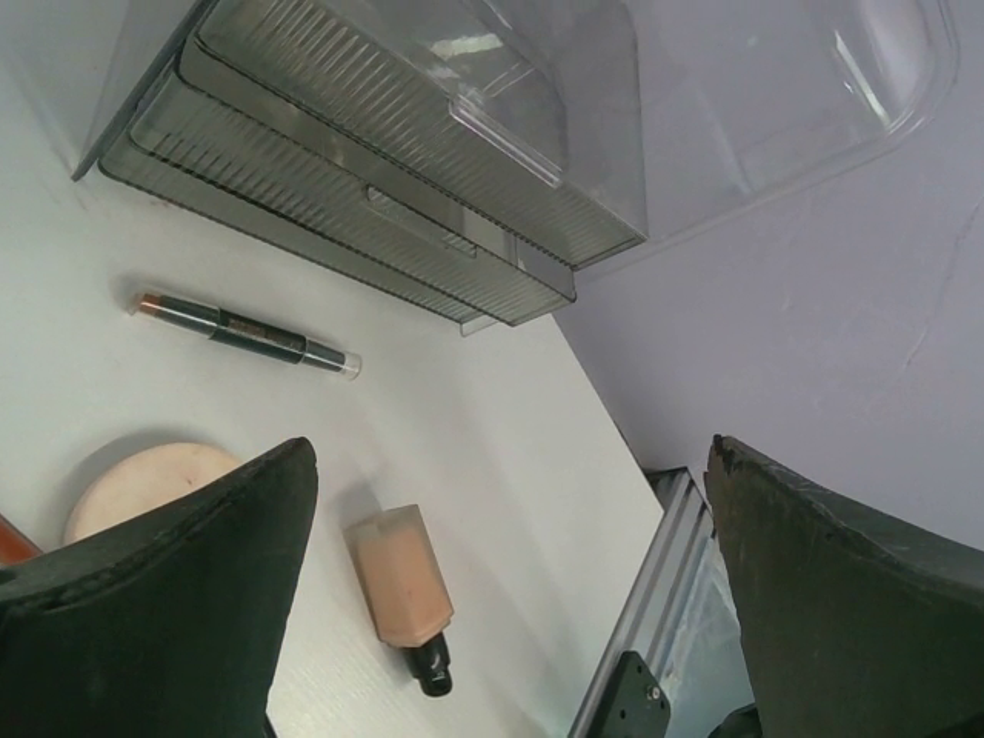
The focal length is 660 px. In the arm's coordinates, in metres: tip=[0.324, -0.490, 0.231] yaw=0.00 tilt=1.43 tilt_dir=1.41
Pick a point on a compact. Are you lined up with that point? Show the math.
Compact: pixel (145, 482)
Where the gripper would land, going straight down: (132, 569)
Error right in the image ≈ -0.008 m
Error up in the image ≈ 0.033 m
Image right, in the arm's axes = (cos(yaw), sin(yaw)) = (cos(0.00), sin(0.00)) = (1.000, 0.000)
Image up, in the arm's axes = (-sin(yaw), cos(yaw)) = (0.000, 1.000)
Move = error right · image right + error up · image up = -0.008 · (1.000, 0.000) + 0.033 · (0.000, 1.000) = (-0.008, 0.033) m
Goal = tip + move = (0.324, -0.490) + (-0.008, 0.033) = (0.316, -0.457) m
Length of the move = √((-0.008)² + 0.033²) = 0.034 m
Lined up (within 0.02 m)? 0.034 ≥ 0.02, so no
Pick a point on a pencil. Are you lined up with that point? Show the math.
Pencil: pixel (246, 329)
Where the gripper would land, going straight down: (132, 569)
Error right in the image ≈ 0.019 m
Error up in the image ≈ 0.117 m
Image right, in the arm's axes = (cos(yaw), sin(yaw)) = (cos(0.00), sin(0.00)) = (1.000, 0.000)
Image up, in the arm's axes = (-sin(yaw), cos(yaw)) = (0.000, 1.000)
Move = error right · image right + error up · image up = 0.019 · (1.000, 0.000) + 0.117 · (0.000, 1.000) = (0.019, 0.117) m
Goal = tip + move = (0.324, -0.490) + (0.019, 0.117) = (0.343, -0.373) m
Length of the move = √(0.019² + 0.117²) = 0.119 m
Lined up (within 0.02 m)? 0.119 ≥ 0.02, so no
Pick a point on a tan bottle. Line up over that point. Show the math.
Tan bottle: pixel (405, 585)
Where the gripper would land, going straight down: (132, 569)
Error right in the image ≈ 0.124 m
Error up in the image ≈ 0.006 m, after correcting for the viewing angle (in raw pixels, the point is below the landing spot)
Image right, in the arm's axes = (cos(yaw), sin(yaw)) = (cos(0.00), sin(0.00)) = (1.000, 0.000)
Image up, in the arm's axes = (-sin(yaw), cos(yaw)) = (0.000, 1.000)
Move = error right · image right + error up · image up = 0.124 · (1.000, 0.000) + 0.006 · (0.000, 1.000) = (0.124, 0.006) m
Goal = tip + move = (0.324, -0.490) + (0.124, 0.006) = (0.448, -0.484) m
Length of the move = √(0.124² + 0.006²) = 0.124 m
Lined up to begin with (within 0.02 m)? 0.124 ≥ 0.02, so no
